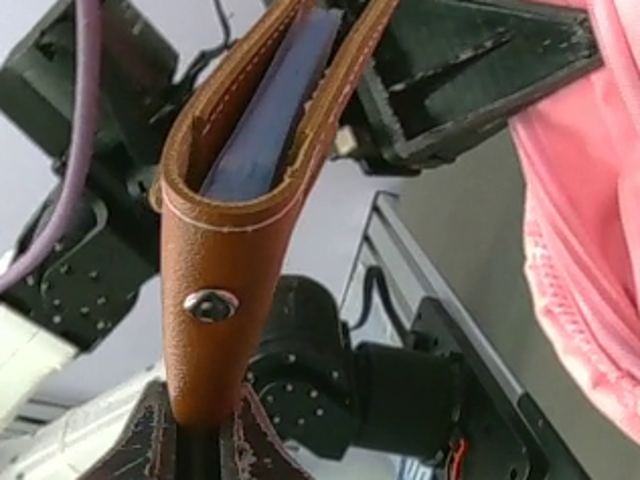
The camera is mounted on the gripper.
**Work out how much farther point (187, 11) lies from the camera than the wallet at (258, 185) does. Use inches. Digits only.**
23.3

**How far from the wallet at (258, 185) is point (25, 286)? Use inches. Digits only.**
12.5

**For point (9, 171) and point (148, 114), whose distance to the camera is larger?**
point (9, 171)

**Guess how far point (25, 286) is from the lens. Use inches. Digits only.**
14.8

